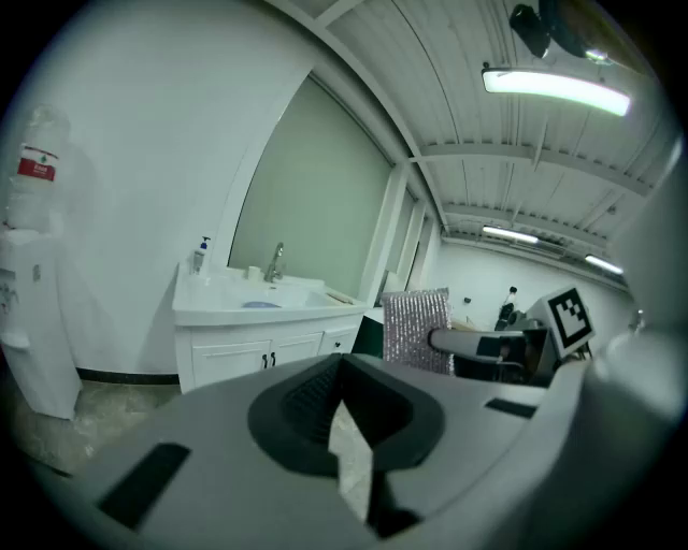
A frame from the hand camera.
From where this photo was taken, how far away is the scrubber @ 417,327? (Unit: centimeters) 18.4
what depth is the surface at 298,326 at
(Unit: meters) 0.665
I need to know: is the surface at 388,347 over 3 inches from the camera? Yep
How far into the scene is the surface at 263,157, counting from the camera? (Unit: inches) 34.7
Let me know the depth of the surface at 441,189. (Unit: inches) 103.6
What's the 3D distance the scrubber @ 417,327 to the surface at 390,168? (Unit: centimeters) 245.0
